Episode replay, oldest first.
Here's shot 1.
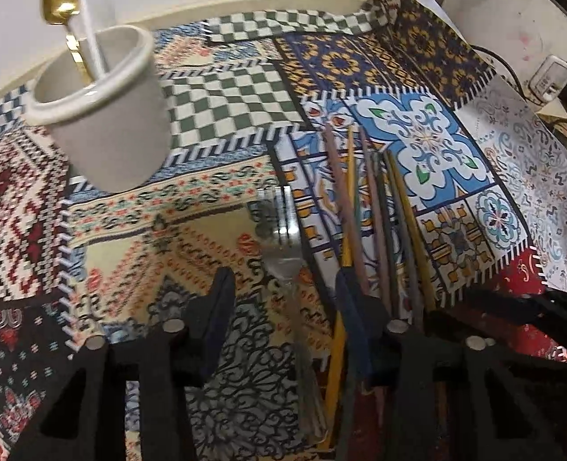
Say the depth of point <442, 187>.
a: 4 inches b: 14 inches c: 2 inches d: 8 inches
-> d: 8 inches
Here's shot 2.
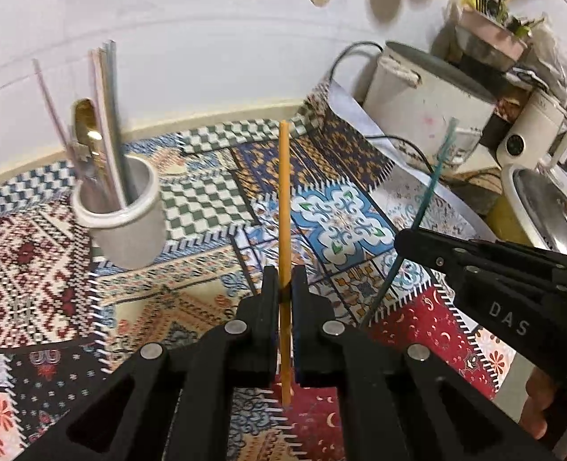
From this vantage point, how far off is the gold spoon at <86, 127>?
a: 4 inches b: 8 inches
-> b: 8 inches
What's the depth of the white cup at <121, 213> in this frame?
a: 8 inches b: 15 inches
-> a: 8 inches
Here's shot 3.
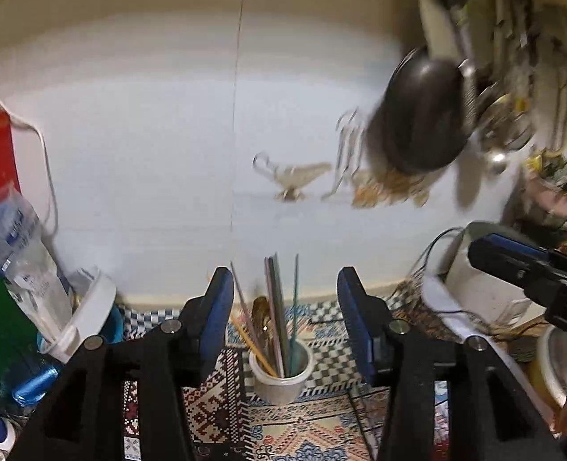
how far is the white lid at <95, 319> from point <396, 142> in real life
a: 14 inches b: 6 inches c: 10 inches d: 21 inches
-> d: 21 inches
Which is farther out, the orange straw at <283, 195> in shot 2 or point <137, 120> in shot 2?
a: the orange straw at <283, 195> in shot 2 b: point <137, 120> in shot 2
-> b: point <137, 120> in shot 2
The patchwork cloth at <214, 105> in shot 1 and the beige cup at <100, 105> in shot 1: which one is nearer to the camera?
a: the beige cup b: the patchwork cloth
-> a: the beige cup
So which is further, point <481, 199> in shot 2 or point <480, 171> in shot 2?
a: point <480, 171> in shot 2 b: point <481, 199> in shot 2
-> a: point <480, 171> in shot 2
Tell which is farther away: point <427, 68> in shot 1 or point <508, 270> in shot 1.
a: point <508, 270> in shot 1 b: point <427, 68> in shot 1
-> b: point <427, 68> in shot 1
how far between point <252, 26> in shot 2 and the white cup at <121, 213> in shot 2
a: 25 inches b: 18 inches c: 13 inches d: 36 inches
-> c: 13 inches
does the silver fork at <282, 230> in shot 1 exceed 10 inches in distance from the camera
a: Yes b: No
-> b: No
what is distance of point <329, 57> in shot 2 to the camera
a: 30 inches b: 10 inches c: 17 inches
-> c: 17 inches
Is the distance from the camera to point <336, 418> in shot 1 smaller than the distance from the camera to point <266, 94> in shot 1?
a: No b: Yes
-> b: Yes
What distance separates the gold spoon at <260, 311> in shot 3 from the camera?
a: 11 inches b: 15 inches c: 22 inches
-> b: 15 inches
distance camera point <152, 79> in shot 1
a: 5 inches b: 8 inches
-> a: 5 inches
